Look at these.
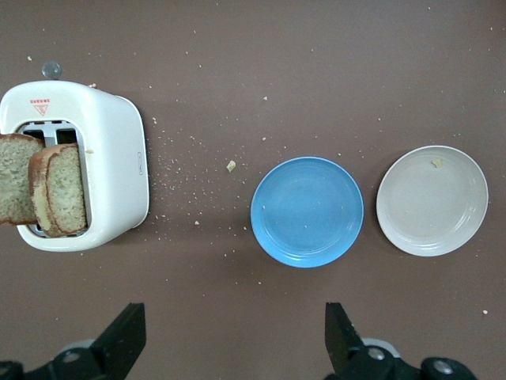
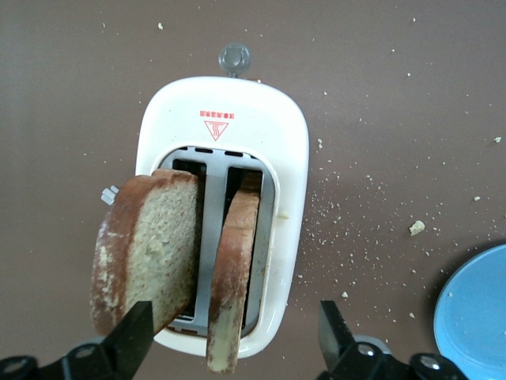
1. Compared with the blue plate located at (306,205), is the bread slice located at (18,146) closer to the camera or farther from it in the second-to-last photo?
closer
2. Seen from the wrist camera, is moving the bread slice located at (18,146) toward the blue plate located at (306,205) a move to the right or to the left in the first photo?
right
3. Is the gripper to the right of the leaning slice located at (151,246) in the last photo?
yes
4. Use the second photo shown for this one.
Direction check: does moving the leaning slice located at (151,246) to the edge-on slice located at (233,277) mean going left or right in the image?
right
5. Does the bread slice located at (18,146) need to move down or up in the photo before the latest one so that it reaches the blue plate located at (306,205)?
down
